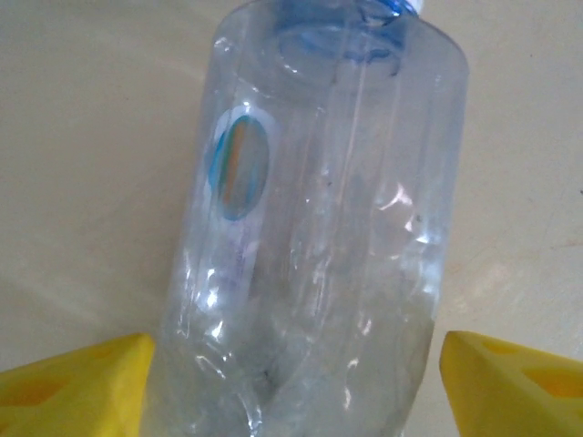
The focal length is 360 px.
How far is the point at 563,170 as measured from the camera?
119 millimetres

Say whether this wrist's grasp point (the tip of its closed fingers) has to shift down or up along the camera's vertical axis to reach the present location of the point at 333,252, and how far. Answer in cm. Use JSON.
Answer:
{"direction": "up", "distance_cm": 2.5}

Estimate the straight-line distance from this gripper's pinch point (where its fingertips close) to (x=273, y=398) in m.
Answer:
0.020

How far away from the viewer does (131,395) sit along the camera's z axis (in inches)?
3.21

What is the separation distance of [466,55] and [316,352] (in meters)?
0.104

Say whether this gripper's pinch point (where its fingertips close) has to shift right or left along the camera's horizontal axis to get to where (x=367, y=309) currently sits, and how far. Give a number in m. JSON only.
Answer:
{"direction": "right", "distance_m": 0.021}

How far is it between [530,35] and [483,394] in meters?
0.113

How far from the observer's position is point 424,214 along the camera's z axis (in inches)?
4.41

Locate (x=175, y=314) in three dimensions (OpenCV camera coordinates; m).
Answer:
(-0.033, 0.027, 0.101)

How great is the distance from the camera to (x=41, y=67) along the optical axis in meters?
0.095

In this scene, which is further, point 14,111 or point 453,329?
point 453,329

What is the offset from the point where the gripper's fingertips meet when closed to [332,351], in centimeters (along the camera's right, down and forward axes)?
(1.0, 0.5, 1.2)

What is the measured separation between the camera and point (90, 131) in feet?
0.320

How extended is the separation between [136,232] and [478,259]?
0.106 meters

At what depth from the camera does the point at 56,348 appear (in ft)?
0.319

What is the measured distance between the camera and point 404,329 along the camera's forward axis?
112mm

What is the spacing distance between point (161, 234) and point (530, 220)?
0.385 ft

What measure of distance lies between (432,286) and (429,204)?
26 millimetres

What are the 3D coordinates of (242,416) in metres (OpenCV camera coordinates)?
(-0.014, 0.057, 0.102)

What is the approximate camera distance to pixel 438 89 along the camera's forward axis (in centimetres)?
11.2

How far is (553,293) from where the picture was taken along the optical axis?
0.120m

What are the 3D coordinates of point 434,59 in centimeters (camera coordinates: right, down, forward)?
(4.5, -5.0, 11.1)

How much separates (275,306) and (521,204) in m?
0.087
